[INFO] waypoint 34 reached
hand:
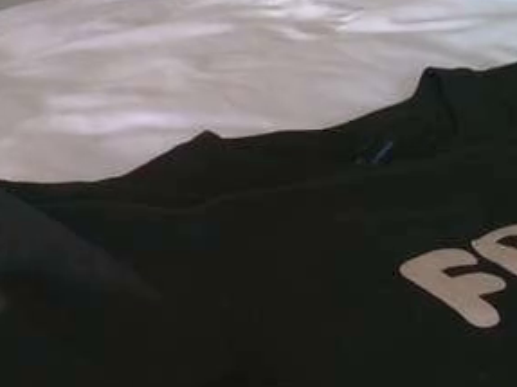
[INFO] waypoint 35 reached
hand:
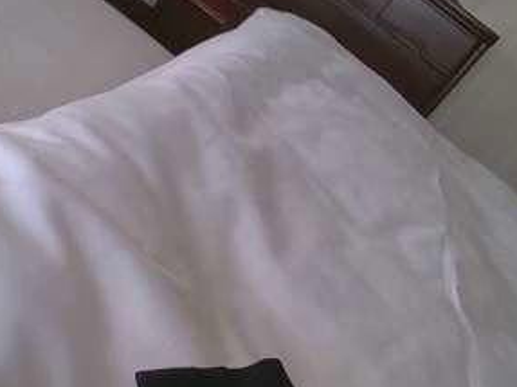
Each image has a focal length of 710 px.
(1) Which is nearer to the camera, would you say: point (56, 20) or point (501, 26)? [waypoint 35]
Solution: point (56, 20)
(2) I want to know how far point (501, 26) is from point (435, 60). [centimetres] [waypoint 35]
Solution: 55.4
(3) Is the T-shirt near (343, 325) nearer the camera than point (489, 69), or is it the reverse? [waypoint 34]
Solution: T-shirt near (343, 325)
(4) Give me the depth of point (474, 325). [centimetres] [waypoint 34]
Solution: 24.6
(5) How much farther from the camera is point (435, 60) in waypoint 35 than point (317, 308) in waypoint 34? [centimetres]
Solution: 261.1
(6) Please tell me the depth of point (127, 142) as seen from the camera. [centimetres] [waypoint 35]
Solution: 40.5
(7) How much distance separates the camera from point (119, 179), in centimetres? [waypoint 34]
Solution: 42.0
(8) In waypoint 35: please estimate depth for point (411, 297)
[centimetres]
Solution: 47.9
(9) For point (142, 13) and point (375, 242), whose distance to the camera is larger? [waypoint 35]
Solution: point (142, 13)
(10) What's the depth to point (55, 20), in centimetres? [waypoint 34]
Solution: 104.0
